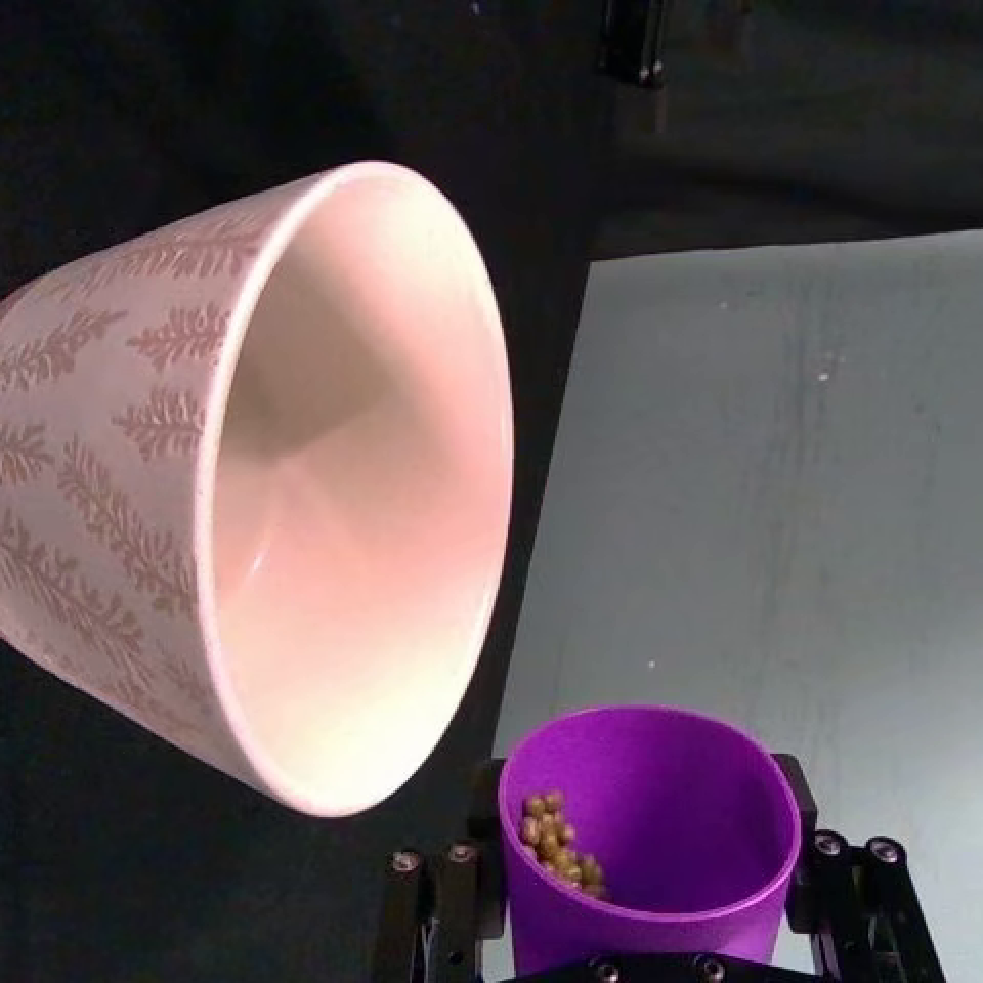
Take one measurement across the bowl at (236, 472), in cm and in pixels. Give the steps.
True span ≈ 11.5 cm
Edge pixels: (114, 708), (399, 166)
Apparent span = sqrt((399 - 114)^2 + (708 - 166)^2) = 612 px
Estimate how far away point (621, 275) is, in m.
0.94
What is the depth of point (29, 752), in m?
0.18
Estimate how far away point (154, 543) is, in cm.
11.9
